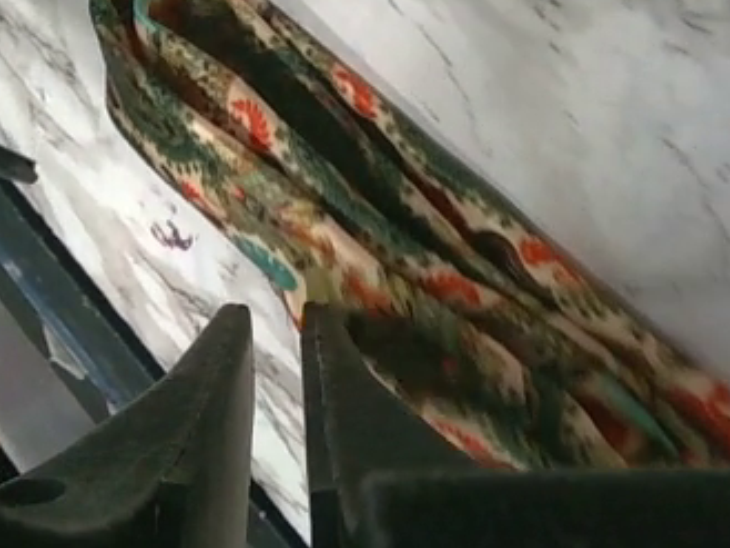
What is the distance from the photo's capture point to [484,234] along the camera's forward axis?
0.464 feet

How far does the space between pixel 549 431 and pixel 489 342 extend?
16mm

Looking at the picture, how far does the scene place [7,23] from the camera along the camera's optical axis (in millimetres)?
259

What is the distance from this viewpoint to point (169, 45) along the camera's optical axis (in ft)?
0.488

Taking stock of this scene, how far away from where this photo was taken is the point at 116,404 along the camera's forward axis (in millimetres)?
409

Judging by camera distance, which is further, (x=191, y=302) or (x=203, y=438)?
(x=191, y=302)

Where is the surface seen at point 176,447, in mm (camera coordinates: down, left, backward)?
(17, 19, -87)

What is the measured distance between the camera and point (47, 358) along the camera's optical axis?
18.18 inches

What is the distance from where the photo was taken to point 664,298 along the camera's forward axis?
0.426 ft

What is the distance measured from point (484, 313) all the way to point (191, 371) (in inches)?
1.98

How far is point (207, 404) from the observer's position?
99 mm

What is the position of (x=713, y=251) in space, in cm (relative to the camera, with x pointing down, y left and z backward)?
(-0.3, -4.6, -11.9)

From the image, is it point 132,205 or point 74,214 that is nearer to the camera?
point 132,205

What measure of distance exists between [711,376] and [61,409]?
1.477ft

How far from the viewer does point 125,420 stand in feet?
0.312

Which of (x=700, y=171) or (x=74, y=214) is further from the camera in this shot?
(x=74, y=214)

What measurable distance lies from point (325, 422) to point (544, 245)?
0.194 feet

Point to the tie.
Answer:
[329,180]
